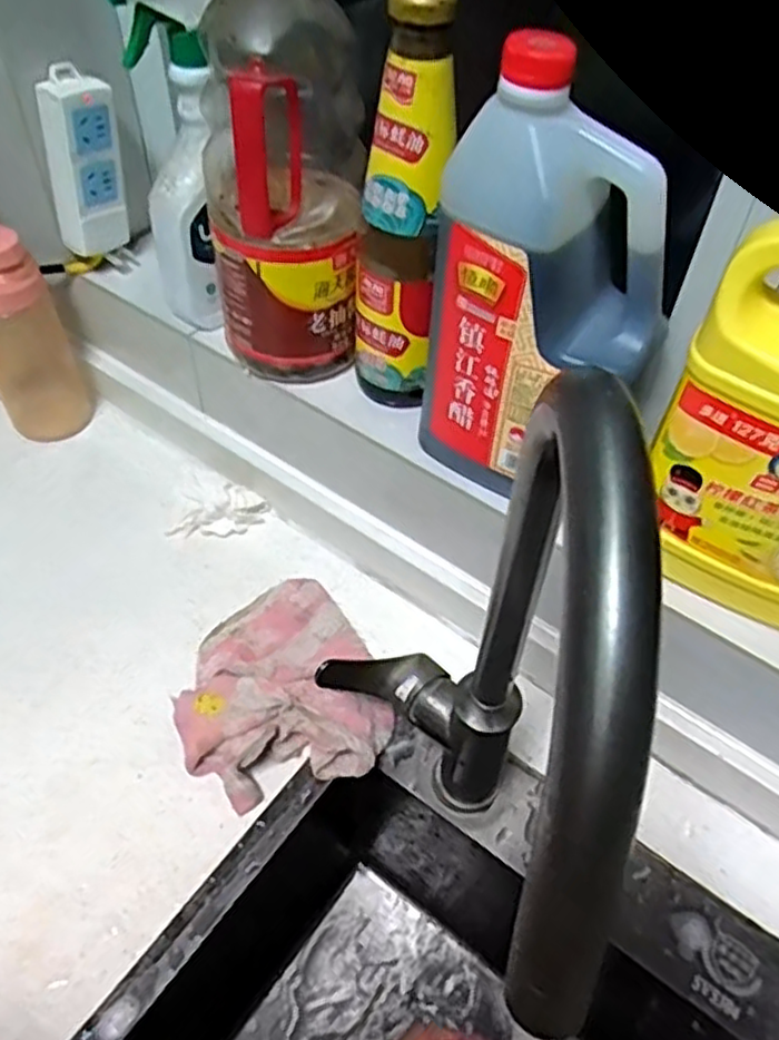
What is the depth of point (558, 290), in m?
0.419
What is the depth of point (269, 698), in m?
0.557
